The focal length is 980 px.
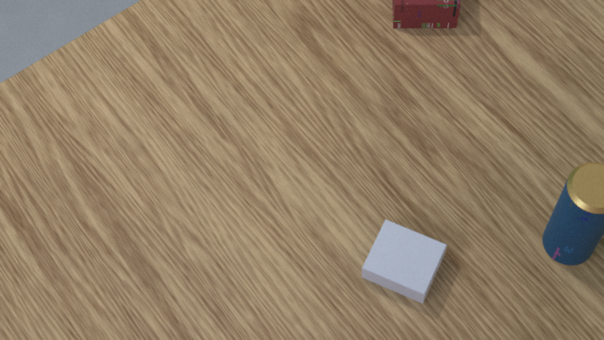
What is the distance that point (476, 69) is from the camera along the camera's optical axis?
1.126 meters

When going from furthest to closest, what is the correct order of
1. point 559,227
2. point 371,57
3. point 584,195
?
point 371,57 → point 559,227 → point 584,195

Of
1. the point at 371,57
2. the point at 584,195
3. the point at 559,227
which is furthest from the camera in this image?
the point at 371,57

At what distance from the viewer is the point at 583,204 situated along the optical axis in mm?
897

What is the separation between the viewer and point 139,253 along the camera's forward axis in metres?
1.035

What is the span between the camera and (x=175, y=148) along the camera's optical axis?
3.582 feet

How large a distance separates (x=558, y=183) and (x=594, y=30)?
0.686 ft

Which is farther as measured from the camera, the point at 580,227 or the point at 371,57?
the point at 371,57

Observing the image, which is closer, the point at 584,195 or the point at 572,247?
the point at 584,195

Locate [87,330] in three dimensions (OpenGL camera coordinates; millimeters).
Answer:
(-218, -163, -997)

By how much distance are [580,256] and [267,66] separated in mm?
409

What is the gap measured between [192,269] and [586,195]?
40.3 centimetres

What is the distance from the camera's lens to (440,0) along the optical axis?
1.115 meters

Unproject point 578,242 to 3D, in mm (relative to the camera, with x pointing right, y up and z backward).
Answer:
(269, -70, -955)

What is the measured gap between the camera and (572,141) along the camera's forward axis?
107.8 centimetres

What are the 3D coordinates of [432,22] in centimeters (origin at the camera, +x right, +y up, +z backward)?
(15.2, 17.1, -114.4)

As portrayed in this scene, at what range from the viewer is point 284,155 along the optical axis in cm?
108.3

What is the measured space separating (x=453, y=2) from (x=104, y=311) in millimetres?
513

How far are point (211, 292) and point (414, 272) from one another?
0.209m

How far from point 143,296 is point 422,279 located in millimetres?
286

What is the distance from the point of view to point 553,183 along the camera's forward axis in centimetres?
105.5

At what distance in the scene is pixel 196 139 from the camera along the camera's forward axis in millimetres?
1096
